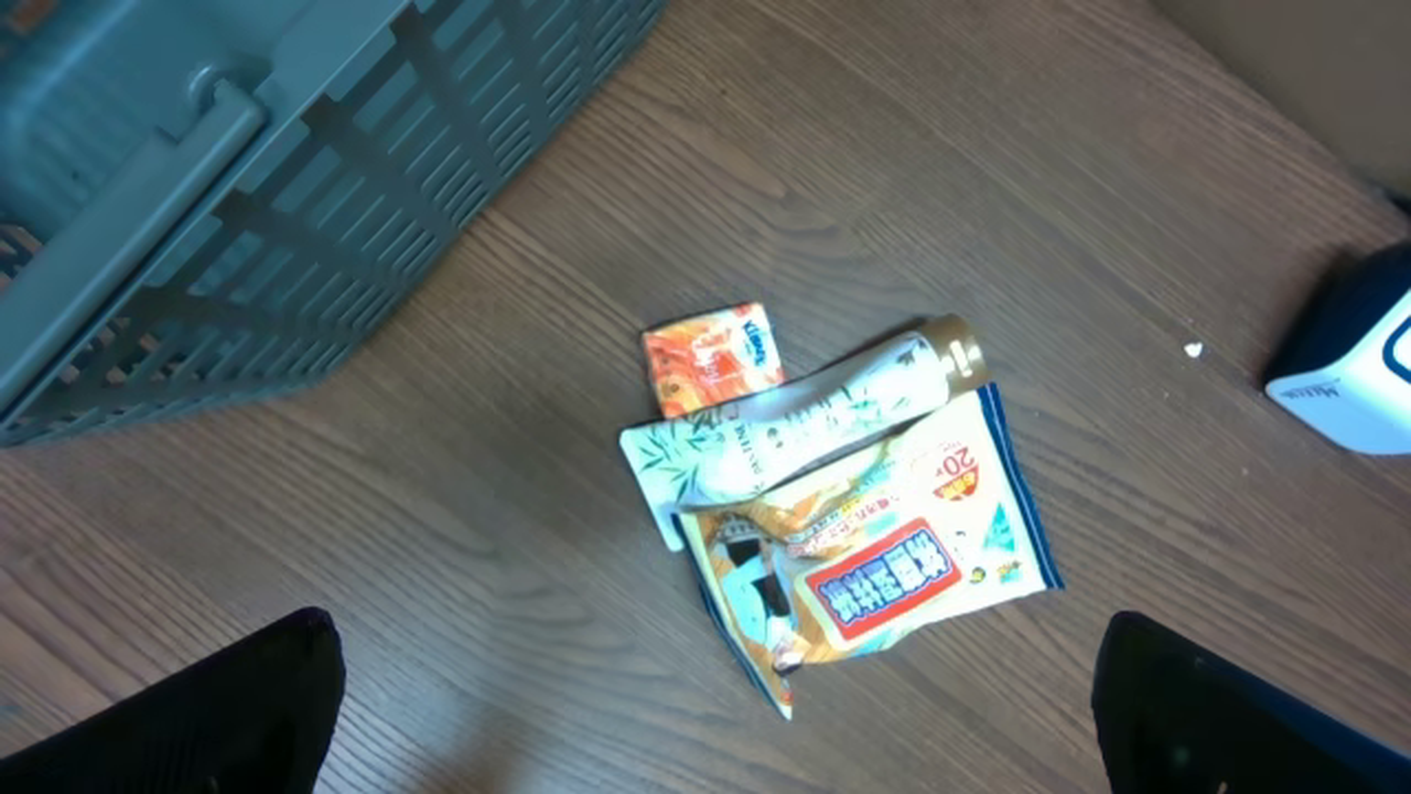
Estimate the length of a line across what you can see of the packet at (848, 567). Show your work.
True size ≈ 20.0 cm
Opposite edges: (717, 623), (1026, 492)
Size in pixels = √((1026 − 717)² + (623 − 492)²) = 336 px
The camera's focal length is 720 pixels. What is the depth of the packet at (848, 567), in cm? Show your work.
Distance from the camera = focal length × true size / size in pixels = 720 × 20.0 / 336 = 42.9 cm
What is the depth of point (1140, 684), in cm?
8.0
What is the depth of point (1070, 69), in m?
0.47
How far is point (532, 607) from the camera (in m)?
0.43
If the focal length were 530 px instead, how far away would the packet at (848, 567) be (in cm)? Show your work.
Distance from the camera = focal length × true size / size in pixels = 530 × 20.0 / 336 = 31.5 cm
